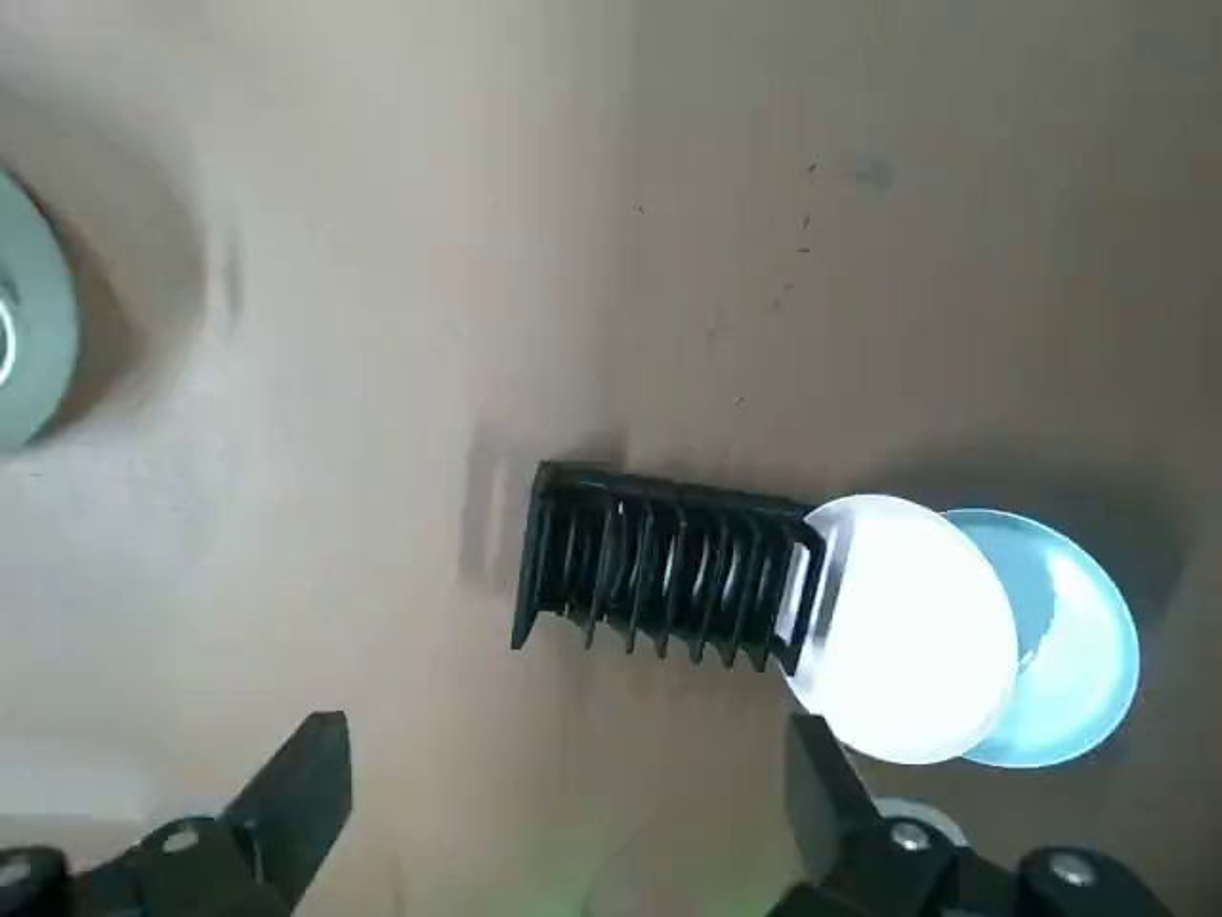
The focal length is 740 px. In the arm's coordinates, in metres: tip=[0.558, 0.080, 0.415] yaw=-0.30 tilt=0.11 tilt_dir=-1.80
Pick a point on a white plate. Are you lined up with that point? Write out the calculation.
White plate: at (909, 658)
Going straight down, the gripper lands at: (599, 412)
Offset right in the picture: about 0.218 m
Offset up in the picture: about -0.164 m
Picture right, in the arm's axes = (cos(yaw), sin(yaw)) = (cos(-0.30), sin(-0.30)) = (0.955, -0.296)
Picture up, in the arm's axes = (-sin(yaw), cos(yaw)) = (0.296, 0.955)
Move = offset right * picture right + offset up * picture up = 0.218 * (0.955, -0.296) + (-0.164) * (0.296, 0.955) = (0.160, -0.221) m
Target = tip + move = (0.558, 0.080) + (0.160, -0.221) = (0.718, -0.141) m
Length of the move = sqrt(0.160^2 + (-0.221)^2) = 0.273 m
Lined up (within 0.02 m)? 0.273 >= 0.02, so no
